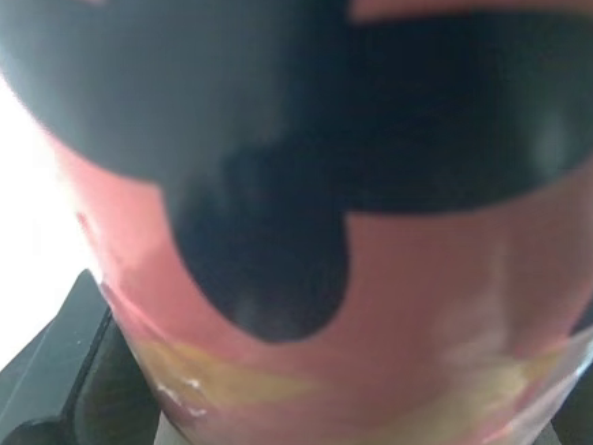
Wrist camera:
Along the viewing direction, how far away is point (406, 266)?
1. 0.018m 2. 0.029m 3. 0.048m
3

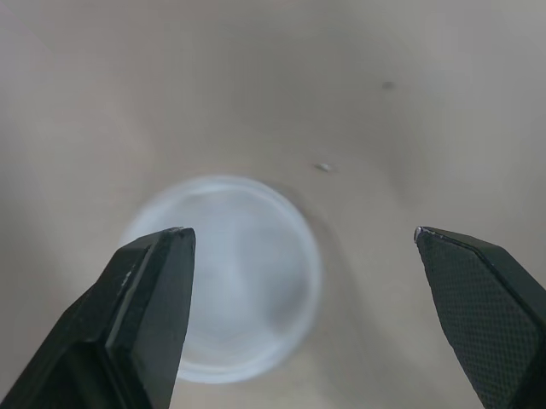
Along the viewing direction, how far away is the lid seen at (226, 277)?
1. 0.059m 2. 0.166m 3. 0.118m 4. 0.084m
3

